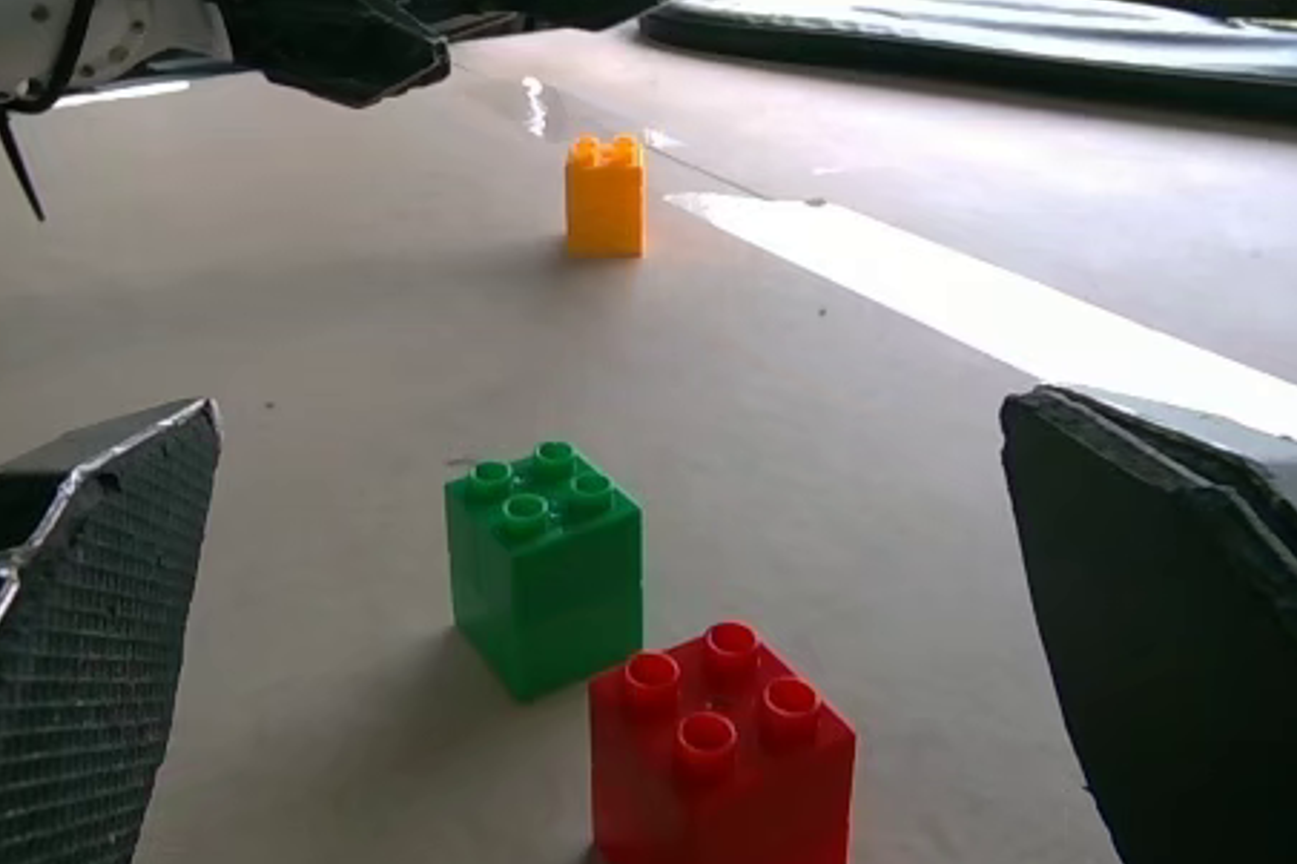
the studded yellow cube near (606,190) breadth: 30mm.
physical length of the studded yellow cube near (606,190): 46mm.
